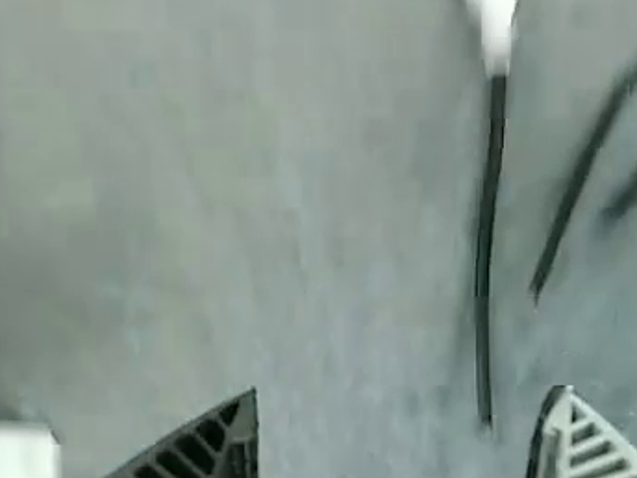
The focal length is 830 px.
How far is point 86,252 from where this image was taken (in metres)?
0.324

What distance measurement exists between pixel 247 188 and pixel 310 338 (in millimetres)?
61

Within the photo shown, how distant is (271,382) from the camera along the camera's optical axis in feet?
0.986

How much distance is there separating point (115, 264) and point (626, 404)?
0.624ft

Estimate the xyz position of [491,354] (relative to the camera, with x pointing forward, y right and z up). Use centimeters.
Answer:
(28.3, 5.9, -3.9)

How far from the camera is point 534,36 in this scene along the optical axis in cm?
29.2

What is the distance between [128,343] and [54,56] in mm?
118

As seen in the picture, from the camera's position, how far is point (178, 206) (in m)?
0.317

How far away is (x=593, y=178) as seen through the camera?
28.3cm

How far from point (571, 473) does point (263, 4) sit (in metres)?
0.248

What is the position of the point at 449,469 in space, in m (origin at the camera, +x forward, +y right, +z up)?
(0.282, 0.045, -0.079)

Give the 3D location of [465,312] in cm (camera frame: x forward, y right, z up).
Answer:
(28.7, 5.1, -2.5)

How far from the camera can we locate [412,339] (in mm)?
290

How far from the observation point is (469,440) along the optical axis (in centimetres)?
28.2

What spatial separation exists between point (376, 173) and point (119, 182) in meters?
0.100

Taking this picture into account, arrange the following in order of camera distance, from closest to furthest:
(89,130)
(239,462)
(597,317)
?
(239,462)
(597,317)
(89,130)

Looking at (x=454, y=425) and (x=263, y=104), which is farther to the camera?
(x=263, y=104)

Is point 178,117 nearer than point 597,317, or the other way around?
point 597,317

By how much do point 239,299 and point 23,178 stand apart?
0.103 meters

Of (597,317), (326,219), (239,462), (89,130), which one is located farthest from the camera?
(89,130)

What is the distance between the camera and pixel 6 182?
1.100ft

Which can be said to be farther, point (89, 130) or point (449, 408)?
point (89, 130)

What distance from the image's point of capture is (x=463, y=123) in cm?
29.5
